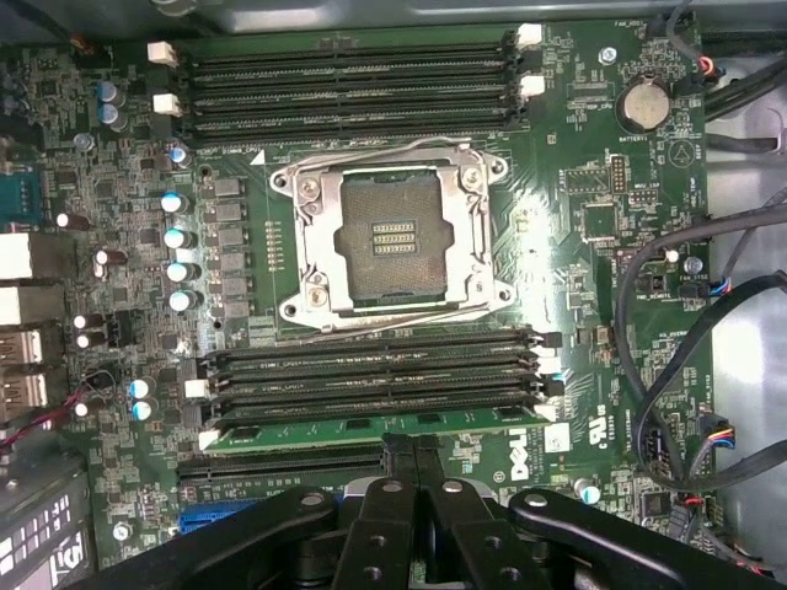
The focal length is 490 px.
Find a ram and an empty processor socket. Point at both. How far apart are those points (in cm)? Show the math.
Ram: at (320, 430), depth ≈ 19.6 cm
Empty processor socket: at (391, 231), depth ≈ 20.9 cm
Gap in the image plane ≈ 8.7 cm
Depth gap = 20.9 - 19.6 = 1.3 cm
Distance = √(gap in the image plane² + depth gap²) = √(8.7² + 1.3²) = 8.8 cm
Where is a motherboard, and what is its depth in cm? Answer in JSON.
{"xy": [592, 159], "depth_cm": 21.4}
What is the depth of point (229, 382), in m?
0.21
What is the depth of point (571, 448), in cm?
22.0
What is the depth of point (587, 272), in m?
0.22
